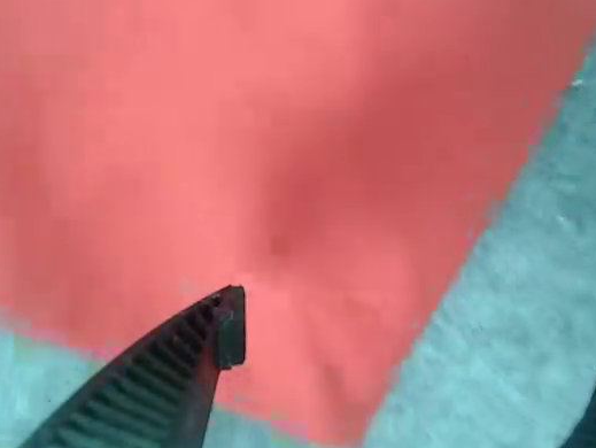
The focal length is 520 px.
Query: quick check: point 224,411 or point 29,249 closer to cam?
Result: Point 29,249
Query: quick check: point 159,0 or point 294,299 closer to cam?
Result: Point 159,0
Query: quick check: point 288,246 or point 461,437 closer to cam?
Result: Point 288,246
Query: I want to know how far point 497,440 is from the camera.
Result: 20.5 cm
